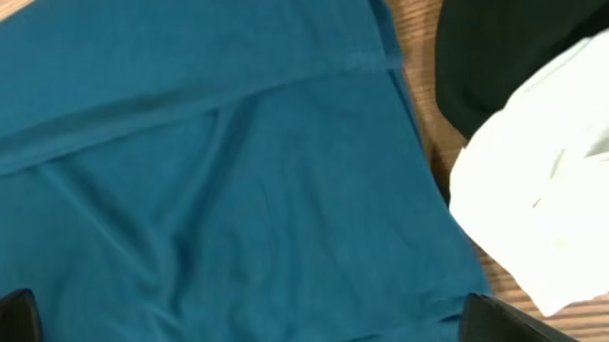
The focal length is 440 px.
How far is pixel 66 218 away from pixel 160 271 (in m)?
0.103

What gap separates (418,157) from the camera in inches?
11.56

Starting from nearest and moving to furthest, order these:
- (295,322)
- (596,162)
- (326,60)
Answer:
(596,162), (326,60), (295,322)

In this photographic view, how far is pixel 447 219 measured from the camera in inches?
11.79

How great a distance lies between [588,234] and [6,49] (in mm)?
439

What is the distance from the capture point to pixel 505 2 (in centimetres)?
23.6

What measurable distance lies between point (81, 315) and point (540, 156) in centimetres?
39.2

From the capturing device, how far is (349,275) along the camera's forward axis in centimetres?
32.5

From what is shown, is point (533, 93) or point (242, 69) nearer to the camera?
point (533, 93)

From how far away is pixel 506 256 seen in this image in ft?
0.913

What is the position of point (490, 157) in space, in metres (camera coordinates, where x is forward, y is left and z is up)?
(0.253, -0.101, 0.008)

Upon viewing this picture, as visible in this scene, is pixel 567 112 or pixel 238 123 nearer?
pixel 567 112

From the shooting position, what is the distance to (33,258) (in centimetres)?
39.8

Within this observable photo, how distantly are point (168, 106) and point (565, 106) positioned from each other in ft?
0.807

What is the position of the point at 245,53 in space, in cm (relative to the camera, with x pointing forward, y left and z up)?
(29.0, 4.0, 7.9)

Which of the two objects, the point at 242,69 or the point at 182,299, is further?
the point at 182,299

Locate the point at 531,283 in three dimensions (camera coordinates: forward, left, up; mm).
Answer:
(272, -131, -65)

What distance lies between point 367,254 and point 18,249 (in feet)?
1.088

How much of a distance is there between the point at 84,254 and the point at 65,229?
0.096ft

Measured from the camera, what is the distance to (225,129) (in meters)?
0.318

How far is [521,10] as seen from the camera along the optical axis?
231 mm

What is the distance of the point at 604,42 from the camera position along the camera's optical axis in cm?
22.2

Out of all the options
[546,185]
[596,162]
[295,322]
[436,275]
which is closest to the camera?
[596,162]
